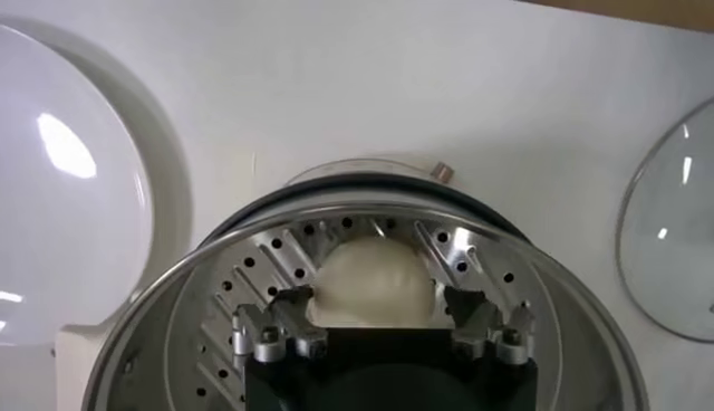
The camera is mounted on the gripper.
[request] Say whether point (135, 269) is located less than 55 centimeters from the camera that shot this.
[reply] yes
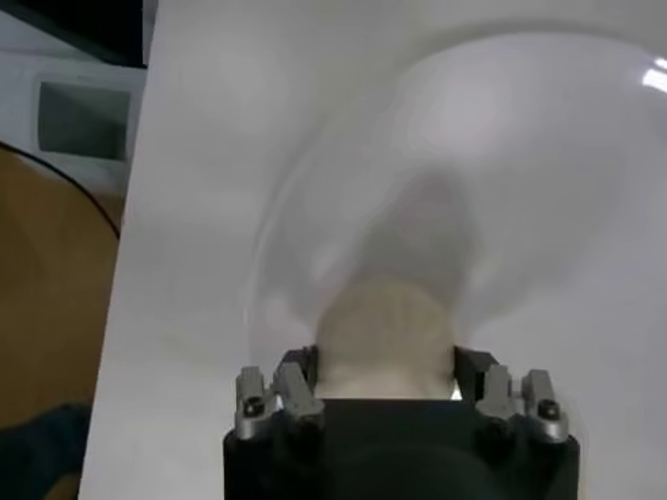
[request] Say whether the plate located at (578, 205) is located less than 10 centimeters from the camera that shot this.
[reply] no
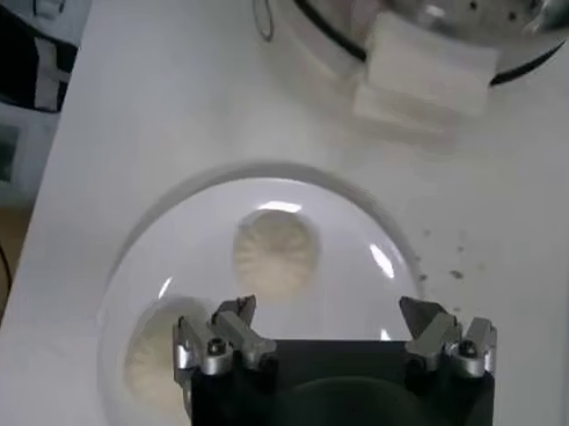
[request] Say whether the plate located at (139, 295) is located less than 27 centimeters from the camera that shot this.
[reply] no
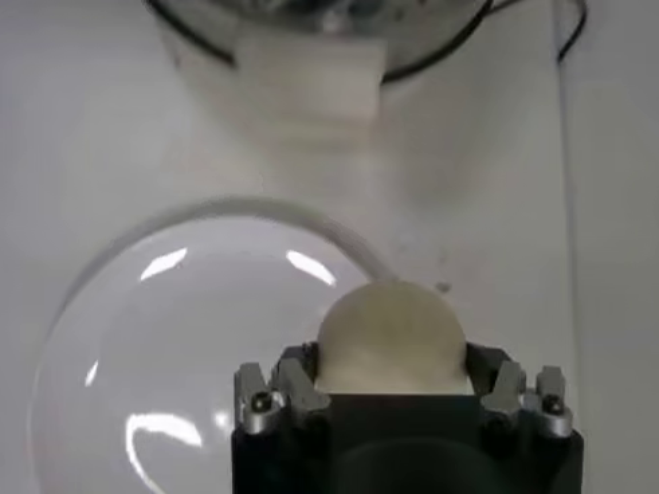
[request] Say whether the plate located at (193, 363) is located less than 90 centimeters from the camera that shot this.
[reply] yes
